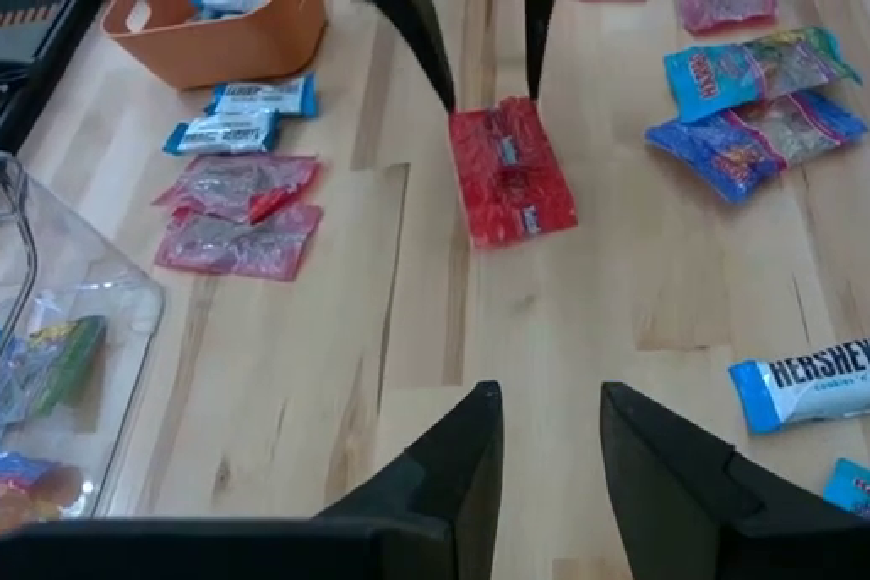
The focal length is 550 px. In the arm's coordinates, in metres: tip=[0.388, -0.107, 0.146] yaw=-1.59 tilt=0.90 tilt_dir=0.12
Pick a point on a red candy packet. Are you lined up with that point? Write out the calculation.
Red candy packet: at (516, 191)
Going straight down, the gripper lands at: (589, 528)
Error right in the picture ≈ -0.028 m
Error up in the picture ≈ 0.185 m
Picture right, in the arm's axes = (cos(yaw), sin(yaw)) = (cos(-1.59), sin(-1.59)) = (-0.019, -1.000)
Picture up, in the arm's axes = (-sin(yaw), cos(yaw)) = (1.000, -0.019)
Move = error right · picture right + error up · picture up = -0.028 · (-0.019, -1.000) + 0.185 · (1.000, -0.019) = (0.186, 0.024) m
Goal = tip + move = (0.388, -0.107) + (0.186, 0.024) = (0.574, -0.083) m
Length of the move = √(0.186² + 0.024²) = 0.188 m
Lined up (within 0.02 m)? 0.188 ≥ 0.02, so no
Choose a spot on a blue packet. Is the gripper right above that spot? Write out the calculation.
Blue packet: at (725, 76)
Going straight down, the gripper lands at: (589, 528)
Error right in the picture ≈ 0.099 m
Error up in the picture ≈ 0.239 m
Picture right, in the arm's axes = (cos(yaw), sin(yaw)) = (cos(-1.59), sin(-1.59)) = (-0.019, -1.000)
Picture up, in the arm's axes = (-sin(yaw), cos(yaw)) = (1.000, -0.019)
Move = error right · picture right + error up · picture up = 0.099 · (-0.019, -1.000) + 0.239 · (1.000, -0.019) = (0.237, -0.104) m
Goal = tip + move = (0.388, -0.107) + (0.237, -0.104) = (0.625, -0.211) m
Length of the move = √(0.237² + (-0.104)²) = 0.259 m
Lined up (within 0.02 m)? 0.259 ≥ 0.02, so no
